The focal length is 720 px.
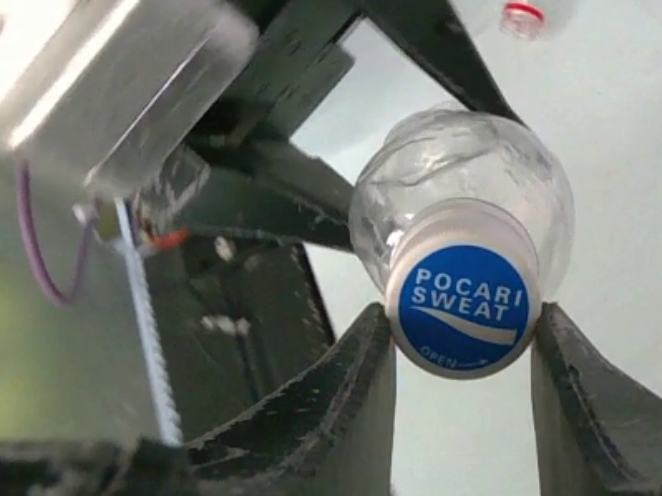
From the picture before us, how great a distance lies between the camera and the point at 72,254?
0.610 m

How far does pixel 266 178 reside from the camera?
0.669 ft

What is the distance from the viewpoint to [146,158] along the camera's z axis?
0.446 feet

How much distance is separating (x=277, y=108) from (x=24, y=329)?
0.440 meters

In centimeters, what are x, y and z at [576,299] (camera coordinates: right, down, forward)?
(15.6, 3.3, 43.7)

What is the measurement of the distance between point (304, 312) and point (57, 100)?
1.297ft

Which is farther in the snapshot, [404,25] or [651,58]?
[651,58]

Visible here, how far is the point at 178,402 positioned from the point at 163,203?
0.359m

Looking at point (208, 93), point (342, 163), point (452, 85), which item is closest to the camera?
point (208, 93)

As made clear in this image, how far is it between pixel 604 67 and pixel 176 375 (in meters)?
0.375

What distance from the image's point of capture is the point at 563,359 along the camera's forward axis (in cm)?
10.4

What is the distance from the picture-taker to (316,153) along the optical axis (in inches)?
21.98

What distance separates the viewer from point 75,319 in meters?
0.585

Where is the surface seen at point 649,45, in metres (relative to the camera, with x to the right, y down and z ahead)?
(0.228, -0.146, 0.479)

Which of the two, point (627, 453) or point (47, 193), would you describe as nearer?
point (627, 453)

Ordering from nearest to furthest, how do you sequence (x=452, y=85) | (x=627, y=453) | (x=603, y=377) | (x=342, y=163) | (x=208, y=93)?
(x=627, y=453) → (x=603, y=377) → (x=208, y=93) → (x=452, y=85) → (x=342, y=163)

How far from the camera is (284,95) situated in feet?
0.739

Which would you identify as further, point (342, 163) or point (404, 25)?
point (342, 163)

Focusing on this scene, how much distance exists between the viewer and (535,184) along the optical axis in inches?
6.66

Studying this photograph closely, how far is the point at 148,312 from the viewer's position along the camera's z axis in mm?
560

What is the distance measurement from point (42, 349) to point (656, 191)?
0.463 metres

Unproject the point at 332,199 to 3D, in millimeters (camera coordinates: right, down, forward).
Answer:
(1, -15, 231)

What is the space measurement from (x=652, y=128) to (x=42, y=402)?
479 millimetres
